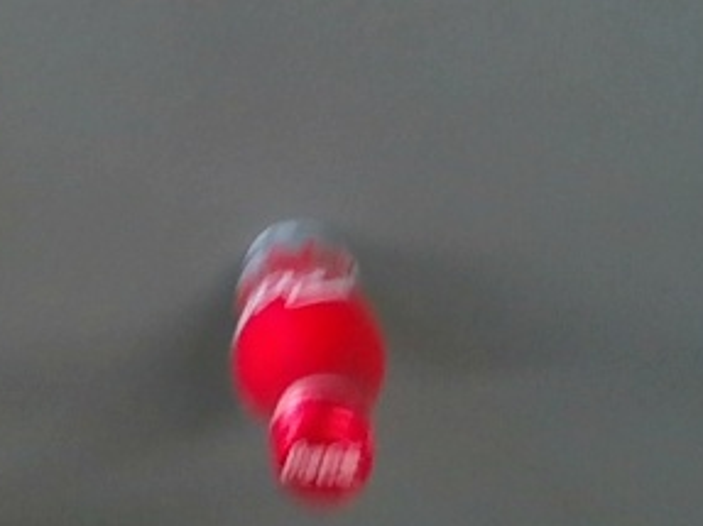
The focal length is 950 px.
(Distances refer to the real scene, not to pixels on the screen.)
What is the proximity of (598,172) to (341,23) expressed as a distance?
0.405ft

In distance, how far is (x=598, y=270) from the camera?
0.42 metres

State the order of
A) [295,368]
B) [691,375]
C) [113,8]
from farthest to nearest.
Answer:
[691,375], [113,8], [295,368]

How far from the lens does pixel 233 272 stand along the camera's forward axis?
0.40 m

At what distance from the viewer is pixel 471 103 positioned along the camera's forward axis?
0.40 metres

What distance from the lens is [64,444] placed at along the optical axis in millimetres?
412

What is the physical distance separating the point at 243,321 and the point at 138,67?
123 millimetres

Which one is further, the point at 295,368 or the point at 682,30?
the point at 682,30

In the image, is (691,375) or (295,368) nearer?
(295,368)

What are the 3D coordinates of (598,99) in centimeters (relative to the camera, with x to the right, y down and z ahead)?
(9.9, -6.6, 40.0)

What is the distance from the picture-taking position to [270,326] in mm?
303

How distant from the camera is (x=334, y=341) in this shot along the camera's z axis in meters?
0.29

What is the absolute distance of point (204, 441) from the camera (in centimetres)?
42.0

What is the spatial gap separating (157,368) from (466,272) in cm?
14.0

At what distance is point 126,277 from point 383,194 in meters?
0.11

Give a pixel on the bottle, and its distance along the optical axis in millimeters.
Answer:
[307, 358], 279 millimeters

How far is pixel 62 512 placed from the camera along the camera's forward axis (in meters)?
0.42

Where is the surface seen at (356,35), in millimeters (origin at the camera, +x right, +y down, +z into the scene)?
(1, -90, 383)
